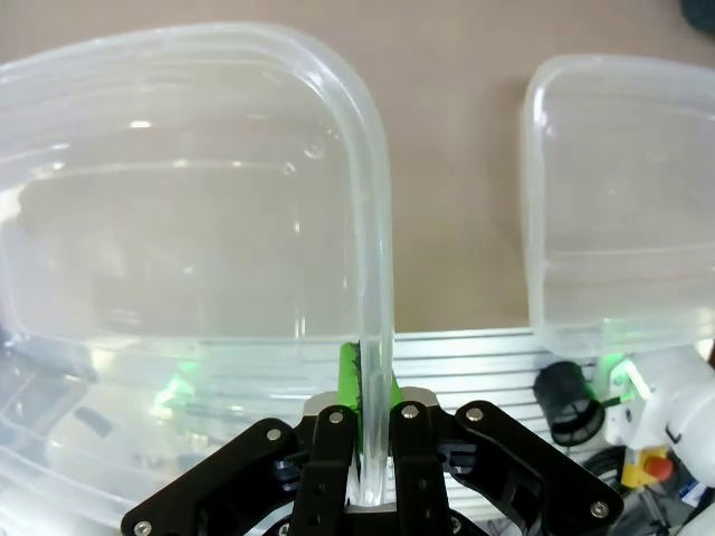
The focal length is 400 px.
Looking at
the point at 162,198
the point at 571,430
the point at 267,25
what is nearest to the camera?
the point at 267,25

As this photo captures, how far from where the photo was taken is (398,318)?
0.375m

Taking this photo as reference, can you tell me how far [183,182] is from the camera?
1.119ft

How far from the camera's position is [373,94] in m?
0.309

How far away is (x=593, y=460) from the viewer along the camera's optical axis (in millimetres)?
585

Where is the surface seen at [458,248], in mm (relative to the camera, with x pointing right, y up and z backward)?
(88, 25, -346)

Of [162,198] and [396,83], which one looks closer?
[396,83]

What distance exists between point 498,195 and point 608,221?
4.39 inches

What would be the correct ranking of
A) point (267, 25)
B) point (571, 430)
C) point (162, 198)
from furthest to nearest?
point (571, 430)
point (162, 198)
point (267, 25)

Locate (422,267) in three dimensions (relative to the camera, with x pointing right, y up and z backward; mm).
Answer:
(57, 8, -356)

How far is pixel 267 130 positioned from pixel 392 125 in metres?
0.104

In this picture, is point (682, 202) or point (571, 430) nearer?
point (682, 202)

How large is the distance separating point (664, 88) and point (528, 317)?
10.34 inches

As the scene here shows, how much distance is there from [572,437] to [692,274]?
0.918 feet

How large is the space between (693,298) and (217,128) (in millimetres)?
509

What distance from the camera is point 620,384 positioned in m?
0.493

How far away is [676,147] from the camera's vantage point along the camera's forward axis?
28.7cm

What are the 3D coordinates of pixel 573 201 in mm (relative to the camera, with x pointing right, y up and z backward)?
(190, 66, -320)

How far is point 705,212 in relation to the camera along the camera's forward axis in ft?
0.991

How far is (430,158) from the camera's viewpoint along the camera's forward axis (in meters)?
0.322

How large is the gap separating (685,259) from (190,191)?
0.494 metres

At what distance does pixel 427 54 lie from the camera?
0.293m
